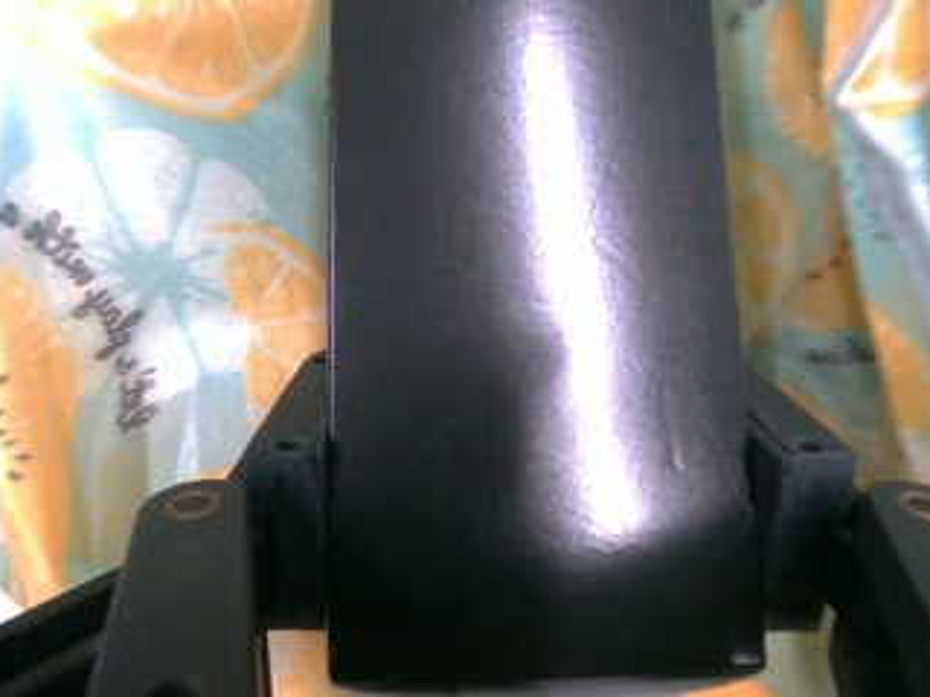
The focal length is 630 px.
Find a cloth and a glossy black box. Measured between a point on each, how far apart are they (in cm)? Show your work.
Cloth: at (100, 291), depth ≈ 8.7 cm
Glossy black box: at (527, 335), depth ≈ 8.1 cm
Difference in the image plane ≈ 5.9 cm
Depth difference = 8.7 - 8.1 = 0.6 cm
Straight-line distance = √(difference in the image plane² + depth difference²) = √(5.9² + 0.6²) = 5.9 cm
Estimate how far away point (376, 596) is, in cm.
7.5
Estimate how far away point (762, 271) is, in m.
0.134
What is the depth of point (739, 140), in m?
0.134
